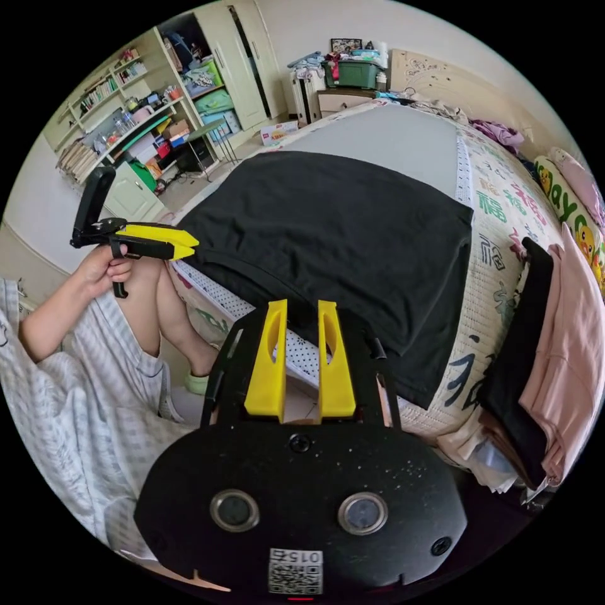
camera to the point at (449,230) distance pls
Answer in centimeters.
19.4
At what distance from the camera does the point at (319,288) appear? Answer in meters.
0.199
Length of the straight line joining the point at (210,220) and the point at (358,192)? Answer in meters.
0.259
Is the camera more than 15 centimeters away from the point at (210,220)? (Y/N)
Y
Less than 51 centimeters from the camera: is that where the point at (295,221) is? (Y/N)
Y
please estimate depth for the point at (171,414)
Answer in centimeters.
24.7
